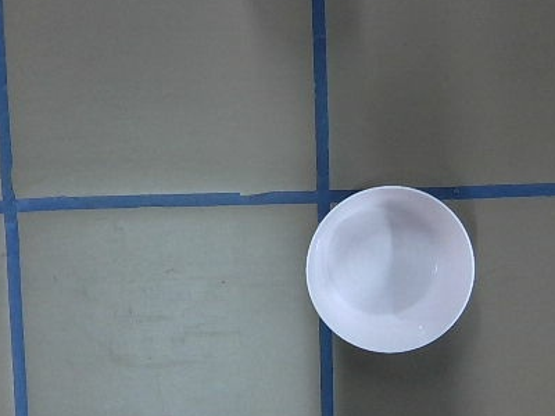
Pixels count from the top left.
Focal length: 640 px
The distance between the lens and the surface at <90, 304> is 50 cm.
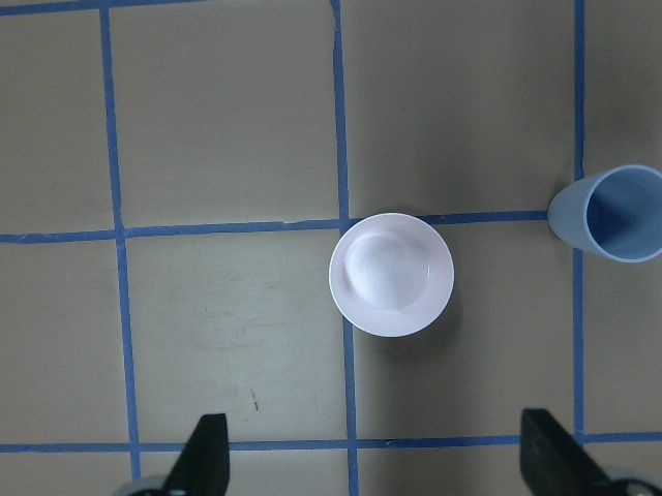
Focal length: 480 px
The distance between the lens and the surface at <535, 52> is 48 cm.
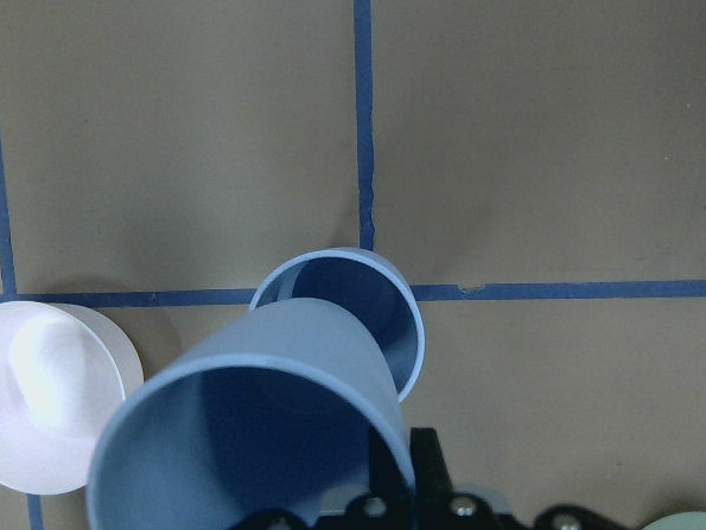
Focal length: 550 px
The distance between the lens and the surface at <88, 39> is 34 cm.
